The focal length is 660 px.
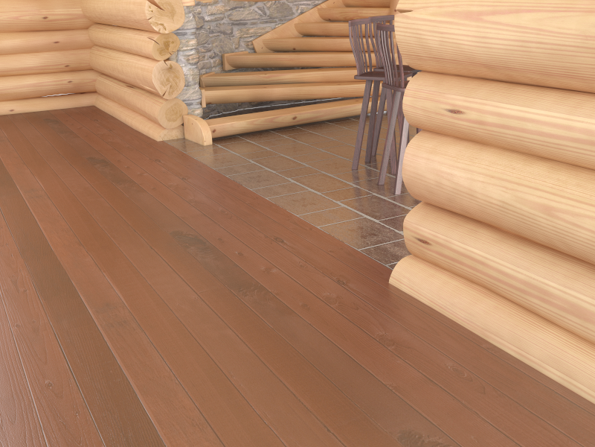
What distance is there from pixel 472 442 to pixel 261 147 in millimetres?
5079

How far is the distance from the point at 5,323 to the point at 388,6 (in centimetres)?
710

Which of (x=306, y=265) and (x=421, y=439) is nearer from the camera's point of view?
(x=421, y=439)

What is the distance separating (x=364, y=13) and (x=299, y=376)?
7094 mm

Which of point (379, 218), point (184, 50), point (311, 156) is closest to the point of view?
point (379, 218)

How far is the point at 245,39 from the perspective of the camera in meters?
9.12

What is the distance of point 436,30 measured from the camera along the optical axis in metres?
3.19

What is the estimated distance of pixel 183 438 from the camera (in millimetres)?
2521

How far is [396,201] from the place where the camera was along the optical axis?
525 centimetres

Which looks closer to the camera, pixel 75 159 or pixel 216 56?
pixel 75 159

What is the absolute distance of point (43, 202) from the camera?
17.9ft

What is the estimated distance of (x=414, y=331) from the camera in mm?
3272

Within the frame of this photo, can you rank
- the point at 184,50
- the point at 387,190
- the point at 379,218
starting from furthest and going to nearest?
the point at 184,50
the point at 387,190
the point at 379,218

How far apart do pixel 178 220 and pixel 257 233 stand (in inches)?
26.9

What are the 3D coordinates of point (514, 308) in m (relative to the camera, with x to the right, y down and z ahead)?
(1.03, 0.41, 3.14)

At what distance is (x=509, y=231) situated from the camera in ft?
10.8

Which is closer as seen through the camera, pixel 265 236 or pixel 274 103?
pixel 265 236

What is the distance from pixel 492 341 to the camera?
10.3 ft

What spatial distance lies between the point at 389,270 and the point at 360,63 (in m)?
2.64

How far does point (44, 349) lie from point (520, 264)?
2307 mm

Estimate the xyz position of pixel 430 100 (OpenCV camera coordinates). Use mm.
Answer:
(673, -623, 3378)

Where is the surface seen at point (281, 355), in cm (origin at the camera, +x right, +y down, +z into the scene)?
(-8, 62, 308)

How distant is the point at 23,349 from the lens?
125 inches
